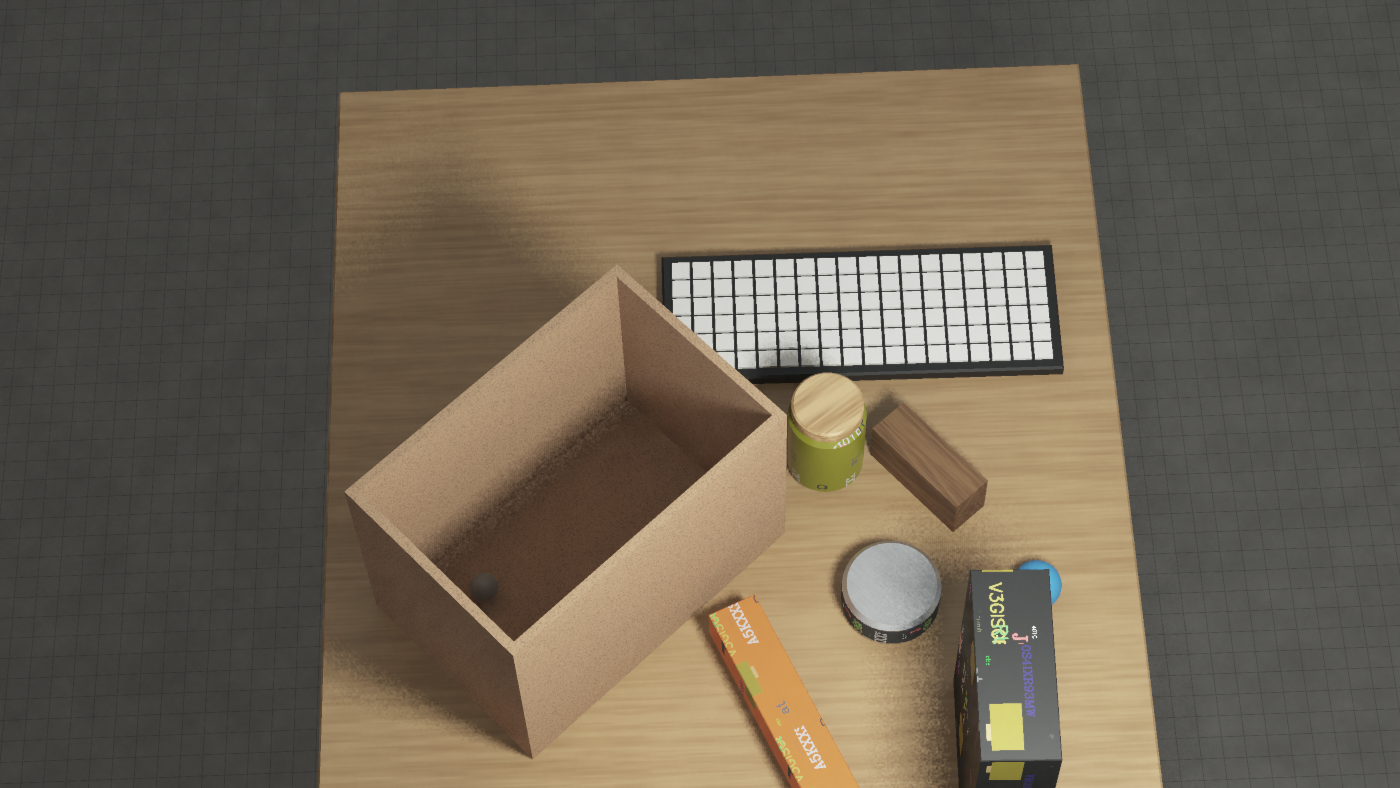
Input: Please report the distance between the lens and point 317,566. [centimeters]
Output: 353 cm
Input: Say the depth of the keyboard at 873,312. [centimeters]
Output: 262 cm
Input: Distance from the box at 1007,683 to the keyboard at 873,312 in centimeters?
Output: 50 cm
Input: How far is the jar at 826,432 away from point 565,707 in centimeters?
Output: 32 cm
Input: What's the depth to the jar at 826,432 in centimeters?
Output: 246 cm
